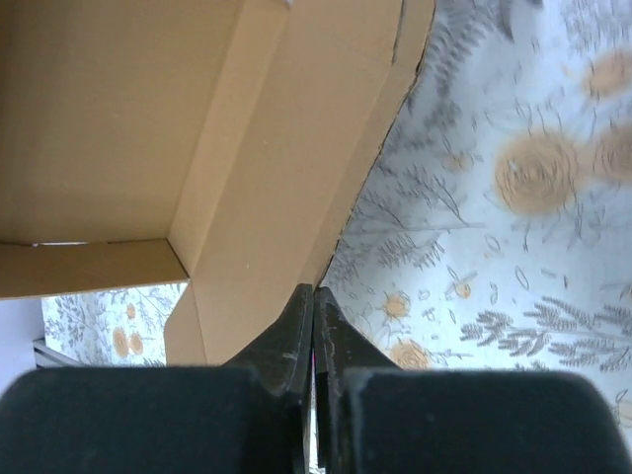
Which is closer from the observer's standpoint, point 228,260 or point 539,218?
point 539,218

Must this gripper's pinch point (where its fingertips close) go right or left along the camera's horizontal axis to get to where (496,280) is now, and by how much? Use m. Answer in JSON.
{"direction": "right", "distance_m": 0.104}

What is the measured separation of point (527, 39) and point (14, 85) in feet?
1.013

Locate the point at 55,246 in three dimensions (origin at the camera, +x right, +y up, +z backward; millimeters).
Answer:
(-216, -8, -353)

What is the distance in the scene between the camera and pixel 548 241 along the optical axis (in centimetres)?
22.6

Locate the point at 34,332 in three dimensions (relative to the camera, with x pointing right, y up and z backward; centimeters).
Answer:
(-49.0, -16.6, -73.5)

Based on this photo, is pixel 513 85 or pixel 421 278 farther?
pixel 421 278

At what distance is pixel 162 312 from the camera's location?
468 mm

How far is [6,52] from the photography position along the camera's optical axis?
0.260 meters

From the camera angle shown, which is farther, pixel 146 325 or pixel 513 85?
pixel 146 325

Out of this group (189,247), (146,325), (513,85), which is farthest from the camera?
(146,325)

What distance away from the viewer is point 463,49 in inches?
9.63

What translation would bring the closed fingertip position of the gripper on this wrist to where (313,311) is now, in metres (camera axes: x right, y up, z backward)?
(0.000, 0.000, 0.034)

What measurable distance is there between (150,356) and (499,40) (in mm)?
462

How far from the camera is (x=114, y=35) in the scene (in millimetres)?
286

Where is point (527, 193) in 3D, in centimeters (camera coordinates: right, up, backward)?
(11.5, 2.4, -23.1)

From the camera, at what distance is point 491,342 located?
250 millimetres

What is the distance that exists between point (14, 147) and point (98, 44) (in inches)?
3.63

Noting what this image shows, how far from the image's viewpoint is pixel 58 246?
35.4 cm

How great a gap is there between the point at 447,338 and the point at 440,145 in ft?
0.391

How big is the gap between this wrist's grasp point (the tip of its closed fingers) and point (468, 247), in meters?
0.139

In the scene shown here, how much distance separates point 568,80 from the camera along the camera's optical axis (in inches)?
8.43

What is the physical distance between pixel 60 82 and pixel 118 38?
49 mm

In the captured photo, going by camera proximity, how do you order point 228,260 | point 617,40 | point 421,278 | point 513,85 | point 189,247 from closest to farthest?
point 617,40 < point 513,85 < point 421,278 < point 228,260 < point 189,247

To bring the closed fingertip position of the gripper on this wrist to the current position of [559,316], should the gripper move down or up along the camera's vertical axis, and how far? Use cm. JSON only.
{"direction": "down", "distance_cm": 2.3}

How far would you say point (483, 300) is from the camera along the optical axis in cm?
25.1

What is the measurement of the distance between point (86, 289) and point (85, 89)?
0.151m
